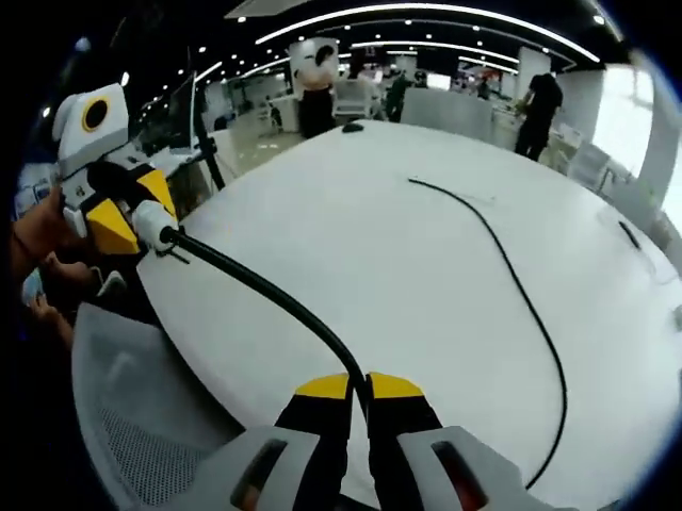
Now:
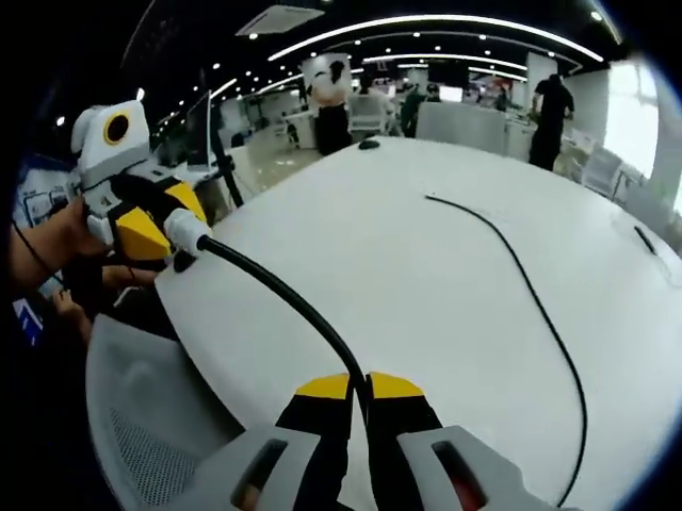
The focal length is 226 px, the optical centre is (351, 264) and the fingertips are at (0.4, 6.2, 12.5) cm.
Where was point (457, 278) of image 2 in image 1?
[442, 264]
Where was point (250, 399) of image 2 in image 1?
[243, 396]
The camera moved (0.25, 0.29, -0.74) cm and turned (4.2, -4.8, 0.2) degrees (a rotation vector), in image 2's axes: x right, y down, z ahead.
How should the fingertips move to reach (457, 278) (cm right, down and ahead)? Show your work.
Same point in image 1: (442, 264)
Lens distortion: small
Without the rotation = (442, 264) rotated by (-4.2, 4.8, -0.2) degrees = (465, 281)
Parallax in x = 465 - 457 = 8 px, too small to triangulate
Estimated depth ≈ 32.1 cm
Right of the camera ≈ 16.4 cm
Down from the camera ≈ 2.1 cm
From the fingertips = (right, down, depth) - fingertips = (16.4, 2.1, 32.1) - (0.4, 6.2, 12.5) = (16.0, -4.1, 19.6) cm
Is that point where the fingertips would close? no
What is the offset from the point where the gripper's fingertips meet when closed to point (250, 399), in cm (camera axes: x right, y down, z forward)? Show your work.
Same point in image 1: (243, 396)
Lens distortion: too large to triangulate
Estimated depth ≈ 22.2 cm
Right of the camera ≈ -12.4 cm
Down from the camera ≈ 16.8 cm
From the fingertips = (right, down, depth) - fingertips = (-12.4, 16.8, 22.2) - (0.4, 6.2, 12.5) = (-12.8, 10.6, 9.7) cm
Is that point where the fingertips would close? no
